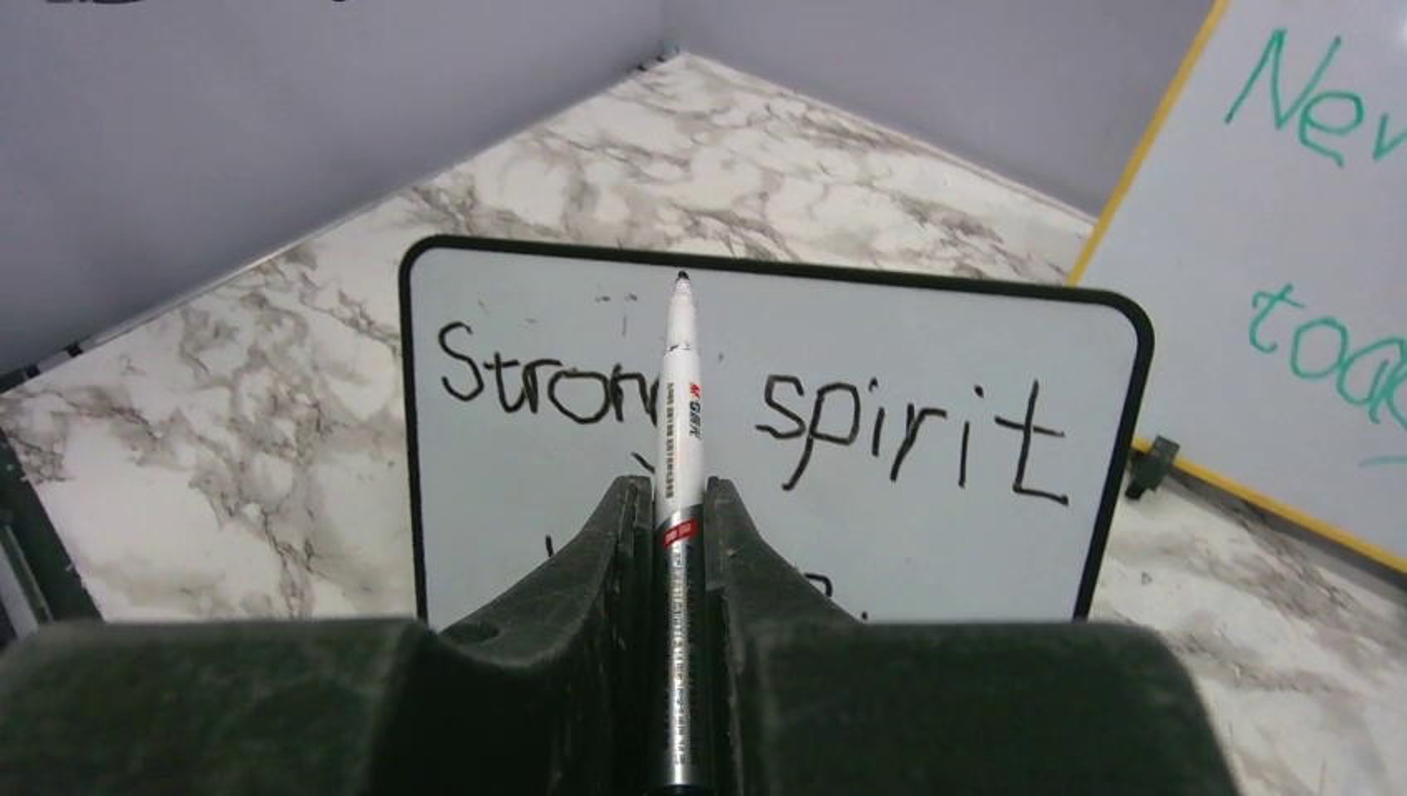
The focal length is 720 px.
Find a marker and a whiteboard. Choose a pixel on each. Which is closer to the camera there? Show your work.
Marker: pixel (676, 513), depth ≈ 11.9 cm
Whiteboard: pixel (939, 539), depth ≈ 29.4 cm
Depths: 11.9 < 29.4
Closer to the camera: marker
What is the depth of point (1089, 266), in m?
0.433
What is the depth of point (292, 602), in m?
0.401
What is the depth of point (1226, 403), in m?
0.403
